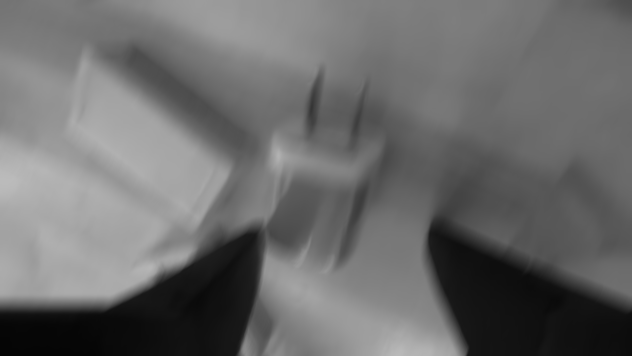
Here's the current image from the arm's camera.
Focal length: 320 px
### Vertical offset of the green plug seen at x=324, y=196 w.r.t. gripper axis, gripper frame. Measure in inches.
Jog 0.9 inches up.

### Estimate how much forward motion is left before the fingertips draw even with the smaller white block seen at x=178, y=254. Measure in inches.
0.4 inches or so.

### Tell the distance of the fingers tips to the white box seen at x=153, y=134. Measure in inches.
Something like 2.8 inches.

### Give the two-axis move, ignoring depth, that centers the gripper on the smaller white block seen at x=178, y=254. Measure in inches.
Shift 2.6 inches to the left and 0.6 inches down.

